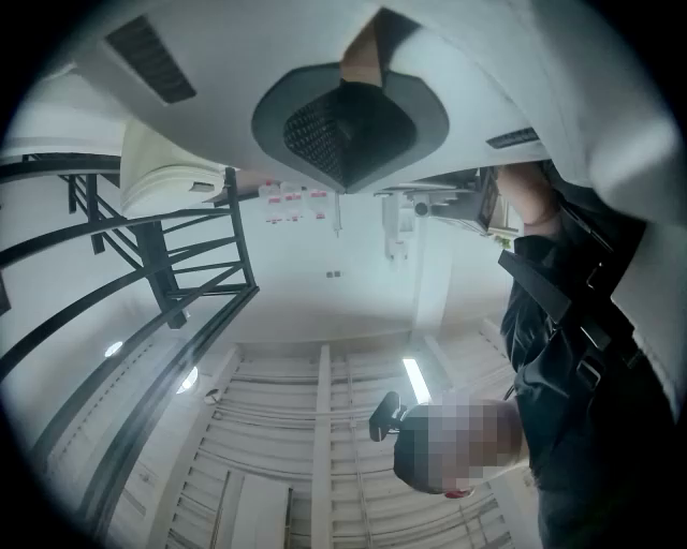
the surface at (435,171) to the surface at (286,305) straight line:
3.0 m.
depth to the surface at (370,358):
3.2 m.
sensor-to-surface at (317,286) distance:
2.8 m.
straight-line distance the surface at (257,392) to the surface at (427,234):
4.1 m.
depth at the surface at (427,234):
2.3 m.
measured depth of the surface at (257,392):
2.4 m.
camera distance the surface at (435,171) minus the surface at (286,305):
-2.8 m.
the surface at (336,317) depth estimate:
3.0 m.
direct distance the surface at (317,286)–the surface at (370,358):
1.9 m.
